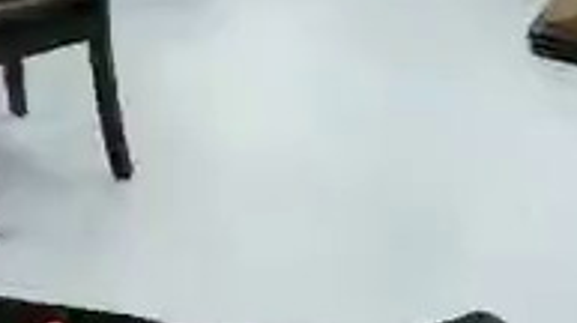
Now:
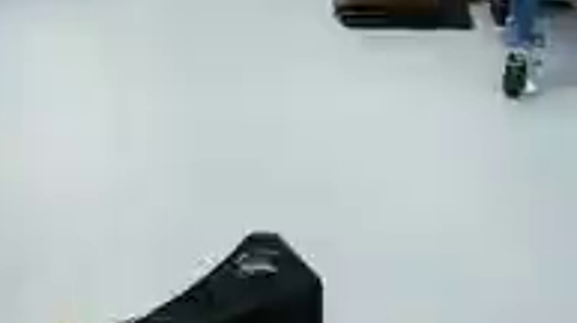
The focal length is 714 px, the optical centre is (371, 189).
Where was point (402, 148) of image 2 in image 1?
[556, 175]
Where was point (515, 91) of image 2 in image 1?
out of view
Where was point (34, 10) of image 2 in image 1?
out of view
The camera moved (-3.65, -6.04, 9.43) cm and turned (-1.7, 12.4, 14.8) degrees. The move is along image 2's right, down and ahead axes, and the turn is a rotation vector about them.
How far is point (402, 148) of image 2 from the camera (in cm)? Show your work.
Match in image 1: (556, 175)
Lens distortion: small
Without the rotation = (556, 175) rotated by (1.7, -12.4, -14.8) degrees = (387, 129)
Parallax in y = 129 - 148 = -19 px
Pixels from centre = 129 - 189 = -60 px
Depth = (focal length * move down - pixels from centre * move ahead) / parallax = (714 * (-6.04) - (-60) * 9.43) / (-19) = (-4312.56 - (-565.8)) / (-19) = -3746.76 / (-19) = 197.2 cm
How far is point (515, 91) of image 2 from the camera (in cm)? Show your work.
Match in image 1: out of view, so can't triangulate
Estimated depth ~ 222.3 cm
